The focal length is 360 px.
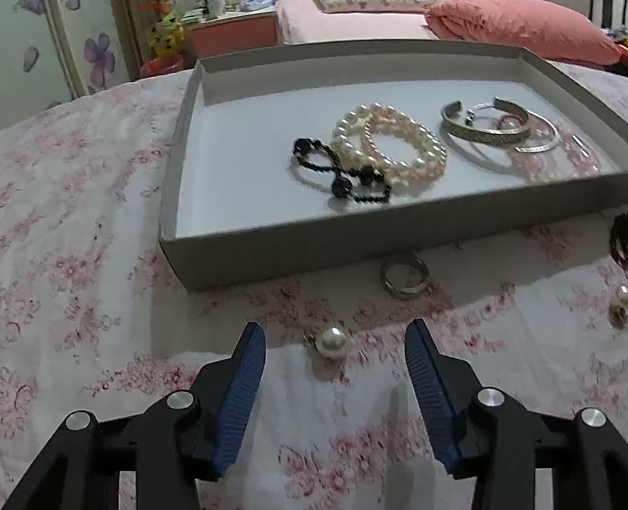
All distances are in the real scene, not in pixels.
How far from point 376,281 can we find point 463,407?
0.088 metres

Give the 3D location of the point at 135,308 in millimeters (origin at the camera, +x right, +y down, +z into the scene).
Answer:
(-84, 26, 153)

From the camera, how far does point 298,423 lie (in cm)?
12.0

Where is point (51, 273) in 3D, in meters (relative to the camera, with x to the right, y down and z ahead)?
(-0.152, 0.012, 0.168)

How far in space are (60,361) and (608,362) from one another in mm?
255

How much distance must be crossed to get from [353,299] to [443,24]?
1.498m

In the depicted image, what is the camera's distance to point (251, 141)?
229mm

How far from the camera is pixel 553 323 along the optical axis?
0.444 feet

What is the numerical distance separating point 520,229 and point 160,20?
2.105 metres

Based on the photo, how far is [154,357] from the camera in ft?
0.451

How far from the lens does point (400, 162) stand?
197mm

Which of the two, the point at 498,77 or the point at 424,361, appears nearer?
the point at 424,361

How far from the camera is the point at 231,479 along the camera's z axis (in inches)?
4.20

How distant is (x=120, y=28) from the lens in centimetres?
150.6

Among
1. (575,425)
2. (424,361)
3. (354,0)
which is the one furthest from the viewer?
(354,0)

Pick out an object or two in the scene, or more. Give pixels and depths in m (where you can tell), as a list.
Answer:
- pearl earring [330, 341]: 0.136 m
- floral cloth [44, 327]: 0.146 m
- silver ring [404, 273]

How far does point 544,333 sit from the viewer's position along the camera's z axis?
133 mm

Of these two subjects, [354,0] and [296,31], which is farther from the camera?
[354,0]
